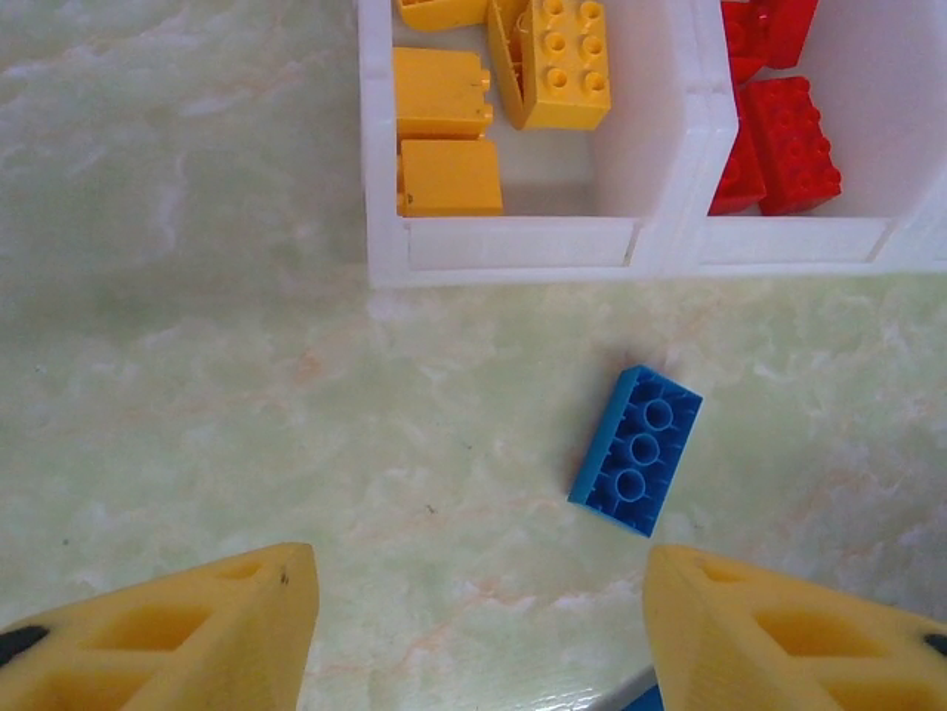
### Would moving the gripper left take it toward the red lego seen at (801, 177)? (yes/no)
No.

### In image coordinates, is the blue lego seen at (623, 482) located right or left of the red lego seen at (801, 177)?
left

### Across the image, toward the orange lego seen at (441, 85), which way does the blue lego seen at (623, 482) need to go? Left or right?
left

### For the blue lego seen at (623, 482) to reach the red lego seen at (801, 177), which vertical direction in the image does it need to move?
up

